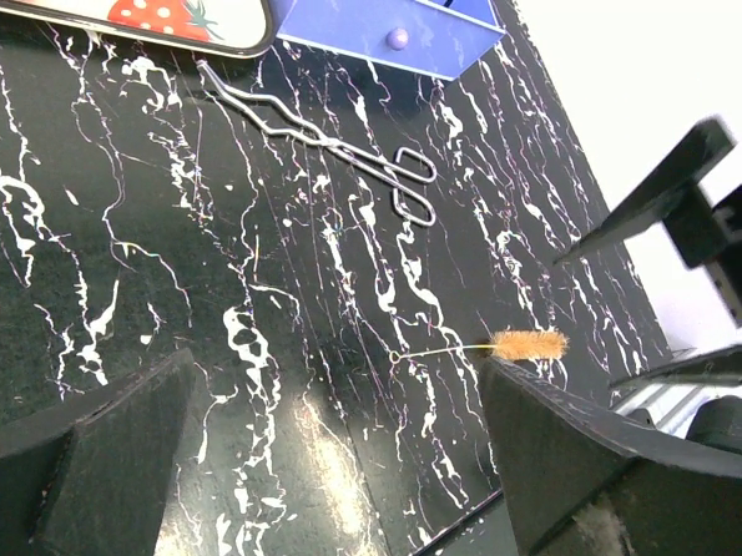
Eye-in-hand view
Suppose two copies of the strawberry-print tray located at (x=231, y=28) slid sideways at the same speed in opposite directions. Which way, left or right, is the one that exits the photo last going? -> Right.
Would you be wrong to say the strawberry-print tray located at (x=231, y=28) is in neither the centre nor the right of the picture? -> No.
